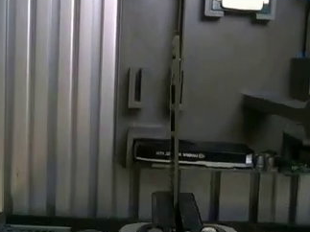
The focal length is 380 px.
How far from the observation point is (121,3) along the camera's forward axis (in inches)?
13.53

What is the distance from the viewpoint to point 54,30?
345 millimetres

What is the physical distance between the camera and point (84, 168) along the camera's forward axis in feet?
1.18

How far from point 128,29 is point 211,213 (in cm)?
19.6

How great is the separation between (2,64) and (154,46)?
141 millimetres

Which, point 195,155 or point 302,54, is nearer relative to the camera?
point 195,155

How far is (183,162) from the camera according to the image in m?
0.29

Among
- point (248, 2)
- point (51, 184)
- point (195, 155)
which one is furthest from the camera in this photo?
point (51, 184)

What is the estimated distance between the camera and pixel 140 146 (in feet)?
0.96

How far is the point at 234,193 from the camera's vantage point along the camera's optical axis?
378 mm

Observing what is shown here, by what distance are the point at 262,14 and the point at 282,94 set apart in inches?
3.11

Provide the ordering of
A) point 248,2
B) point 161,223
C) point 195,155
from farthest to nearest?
1. point 248,2
2. point 195,155
3. point 161,223

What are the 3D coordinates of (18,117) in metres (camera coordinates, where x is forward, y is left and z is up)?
(0.348, 0.127, -0.001)

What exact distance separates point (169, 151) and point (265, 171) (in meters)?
0.07

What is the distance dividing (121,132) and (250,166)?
124 mm

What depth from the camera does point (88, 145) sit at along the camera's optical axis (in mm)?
357

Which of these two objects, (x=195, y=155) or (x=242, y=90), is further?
(x=242, y=90)

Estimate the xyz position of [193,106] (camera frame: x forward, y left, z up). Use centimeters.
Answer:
(35.6, -3.6, 1.0)

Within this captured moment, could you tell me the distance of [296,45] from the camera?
0.36 meters

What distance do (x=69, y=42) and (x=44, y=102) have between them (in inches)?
2.37

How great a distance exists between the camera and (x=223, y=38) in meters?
0.35

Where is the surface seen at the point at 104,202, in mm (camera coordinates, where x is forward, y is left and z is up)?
(365, 49, -83)

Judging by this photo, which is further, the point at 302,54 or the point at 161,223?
the point at 302,54
